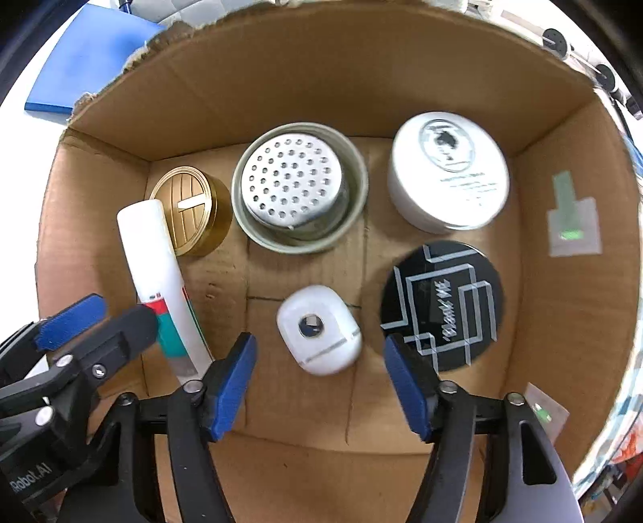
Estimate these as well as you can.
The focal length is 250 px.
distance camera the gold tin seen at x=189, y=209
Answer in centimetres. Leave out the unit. 13.8
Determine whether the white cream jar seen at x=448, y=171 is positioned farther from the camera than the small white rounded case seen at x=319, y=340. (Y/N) N
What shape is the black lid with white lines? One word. Round
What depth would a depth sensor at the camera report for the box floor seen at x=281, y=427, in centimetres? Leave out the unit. 16.4
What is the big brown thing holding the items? It is an open cardboard box.
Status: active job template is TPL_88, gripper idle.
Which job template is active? The active job template is TPL_88.
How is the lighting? Bright and clear
